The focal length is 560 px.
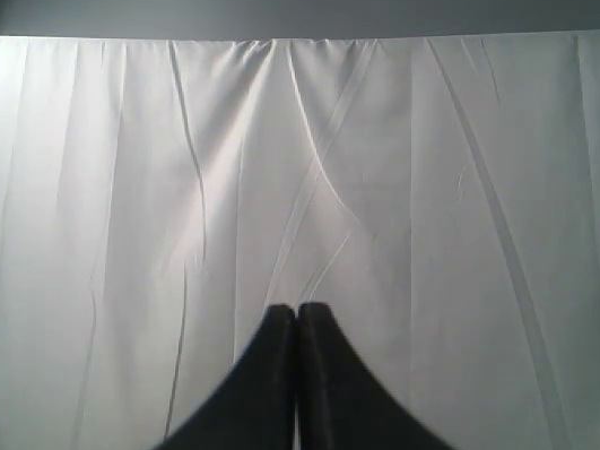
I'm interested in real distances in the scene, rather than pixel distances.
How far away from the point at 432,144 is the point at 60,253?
26.97 inches

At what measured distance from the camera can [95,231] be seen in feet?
3.30

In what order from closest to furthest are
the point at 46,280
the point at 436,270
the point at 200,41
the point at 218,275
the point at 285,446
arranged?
1. the point at 285,446
2. the point at 436,270
3. the point at 218,275
4. the point at 46,280
5. the point at 200,41

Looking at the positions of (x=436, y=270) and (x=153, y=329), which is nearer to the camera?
(x=436, y=270)

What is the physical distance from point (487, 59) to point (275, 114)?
0.38m

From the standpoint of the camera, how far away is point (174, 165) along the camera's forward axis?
1009mm

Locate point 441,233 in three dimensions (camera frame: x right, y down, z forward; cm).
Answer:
(22.6, 1.3, 89.5)

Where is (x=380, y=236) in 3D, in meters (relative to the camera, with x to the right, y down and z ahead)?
(0.131, 0.019, 0.910)

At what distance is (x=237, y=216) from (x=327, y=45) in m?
0.35

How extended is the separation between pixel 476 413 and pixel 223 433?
840 millimetres

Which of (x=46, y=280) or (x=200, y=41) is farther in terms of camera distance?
(x=200, y=41)

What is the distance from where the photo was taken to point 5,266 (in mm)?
1039

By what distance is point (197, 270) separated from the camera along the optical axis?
3.132ft

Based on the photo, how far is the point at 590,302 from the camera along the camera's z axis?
2.745ft

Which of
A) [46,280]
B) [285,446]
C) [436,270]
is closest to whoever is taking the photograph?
[285,446]

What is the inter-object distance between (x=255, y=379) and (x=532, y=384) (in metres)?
0.84

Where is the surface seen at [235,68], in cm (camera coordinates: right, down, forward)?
(-11.9, -29.0, 101.8)

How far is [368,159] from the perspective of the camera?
3.089 feet

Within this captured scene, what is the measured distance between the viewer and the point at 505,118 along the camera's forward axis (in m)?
0.92

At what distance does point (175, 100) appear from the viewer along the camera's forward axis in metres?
1.03

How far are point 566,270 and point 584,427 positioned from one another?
21.9cm

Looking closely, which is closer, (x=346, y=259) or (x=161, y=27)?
(x=346, y=259)

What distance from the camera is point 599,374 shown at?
814 millimetres
